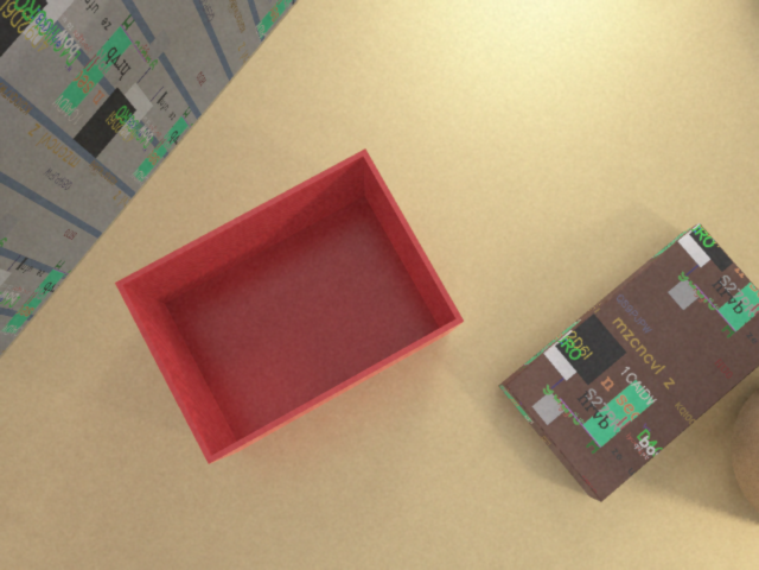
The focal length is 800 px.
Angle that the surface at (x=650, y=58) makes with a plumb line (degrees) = 90
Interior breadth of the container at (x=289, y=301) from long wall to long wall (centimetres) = 9.2
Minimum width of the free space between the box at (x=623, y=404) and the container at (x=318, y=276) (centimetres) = 4.1
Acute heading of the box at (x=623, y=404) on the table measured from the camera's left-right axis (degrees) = 39
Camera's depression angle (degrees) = 82
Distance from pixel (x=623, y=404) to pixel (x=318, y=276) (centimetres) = 18.4
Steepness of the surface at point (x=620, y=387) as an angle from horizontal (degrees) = 0
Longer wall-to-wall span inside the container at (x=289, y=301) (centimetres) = 13.2
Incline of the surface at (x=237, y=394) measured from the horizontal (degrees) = 0
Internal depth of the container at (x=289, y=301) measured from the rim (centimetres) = 7.9
